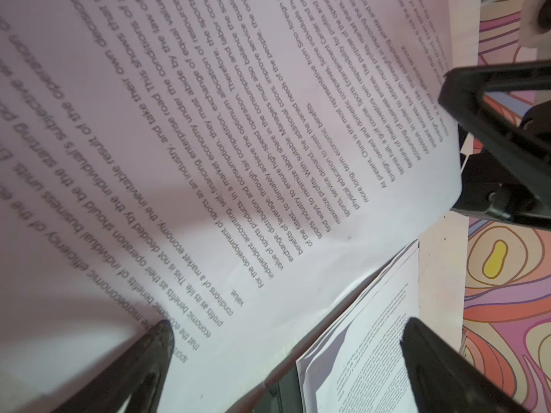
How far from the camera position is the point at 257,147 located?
11.8 cm

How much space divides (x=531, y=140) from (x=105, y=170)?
17.1 centimetres

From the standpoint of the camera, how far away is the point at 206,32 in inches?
3.88

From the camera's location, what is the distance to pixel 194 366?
0.366 feet

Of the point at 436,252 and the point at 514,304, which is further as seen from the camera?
the point at 514,304

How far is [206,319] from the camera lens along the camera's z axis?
11.3 cm

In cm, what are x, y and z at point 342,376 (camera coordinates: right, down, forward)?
(5.6, 13.2, 19.2)

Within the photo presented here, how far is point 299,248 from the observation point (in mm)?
143

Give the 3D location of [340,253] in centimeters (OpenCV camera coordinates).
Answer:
(4.7, 3.2, 16.6)

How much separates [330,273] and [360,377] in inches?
4.85

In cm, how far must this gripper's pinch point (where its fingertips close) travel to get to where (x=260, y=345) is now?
4.9

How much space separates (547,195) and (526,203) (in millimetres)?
56

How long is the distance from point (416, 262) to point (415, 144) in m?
0.177

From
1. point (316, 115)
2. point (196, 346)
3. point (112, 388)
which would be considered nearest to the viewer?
point (112, 388)

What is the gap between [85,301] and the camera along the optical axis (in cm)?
8.4

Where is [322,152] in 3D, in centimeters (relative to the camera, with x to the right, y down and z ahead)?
(2.9, -3.1, 14.1)

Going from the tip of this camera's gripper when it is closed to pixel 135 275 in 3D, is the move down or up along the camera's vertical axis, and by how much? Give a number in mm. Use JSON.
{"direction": "up", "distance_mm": 24}

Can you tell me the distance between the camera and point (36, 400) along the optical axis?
0.078m

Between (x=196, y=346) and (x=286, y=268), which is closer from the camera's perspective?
(x=196, y=346)

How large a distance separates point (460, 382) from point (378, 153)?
12.8 cm

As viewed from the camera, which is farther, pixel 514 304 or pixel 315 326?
pixel 514 304

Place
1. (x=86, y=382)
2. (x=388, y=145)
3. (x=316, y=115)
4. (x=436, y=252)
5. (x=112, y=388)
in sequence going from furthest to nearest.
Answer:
(x=436, y=252), (x=388, y=145), (x=316, y=115), (x=86, y=382), (x=112, y=388)

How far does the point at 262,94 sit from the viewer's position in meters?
0.116

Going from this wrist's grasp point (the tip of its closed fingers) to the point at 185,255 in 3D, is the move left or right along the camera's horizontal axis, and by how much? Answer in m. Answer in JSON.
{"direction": "left", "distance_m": 0.043}

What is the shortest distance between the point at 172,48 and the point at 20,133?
0.180ft

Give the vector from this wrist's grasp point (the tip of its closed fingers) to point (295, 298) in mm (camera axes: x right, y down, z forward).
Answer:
(10, 5, 52)

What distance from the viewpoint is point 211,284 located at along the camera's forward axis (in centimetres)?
11.3
